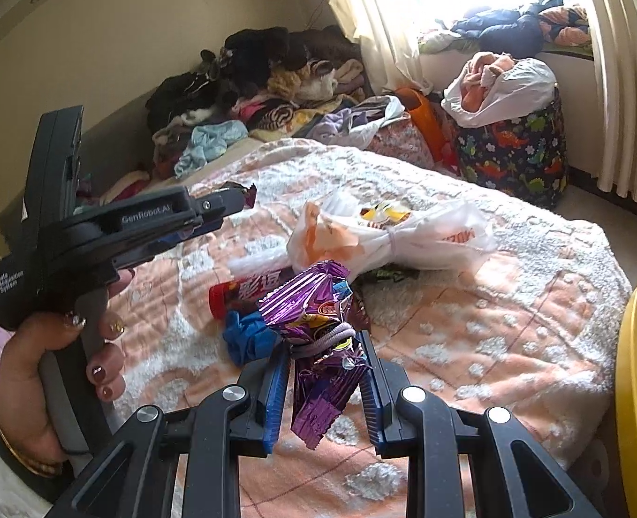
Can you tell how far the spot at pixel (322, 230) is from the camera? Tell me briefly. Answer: The spot at pixel (322, 230) sits 20.9 centimeters from the camera.
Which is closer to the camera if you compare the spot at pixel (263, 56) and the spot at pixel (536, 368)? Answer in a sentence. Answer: Measured from the camera, the closer of the spot at pixel (263, 56) and the spot at pixel (536, 368) is the spot at pixel (536, 368).
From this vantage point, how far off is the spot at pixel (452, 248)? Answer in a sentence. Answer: From the lens, the spot at pixel (452, 248) is about 20.8 centimeters away.
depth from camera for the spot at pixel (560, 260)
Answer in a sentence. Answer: Relative to the camera, the spot at pixel (560, 260) sits at a depth of 19.4 centimeters.
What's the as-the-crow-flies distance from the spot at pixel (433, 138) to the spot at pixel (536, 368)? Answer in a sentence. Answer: Measured in 3D, the distance from the spot at pixel (433, 138) to the spot at pixel (536, 368) is 151.8 centimeters.
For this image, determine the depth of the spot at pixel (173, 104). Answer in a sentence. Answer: The z-distance from the camera to the spot at pixel (173, 104) is 140.2 centimeters.
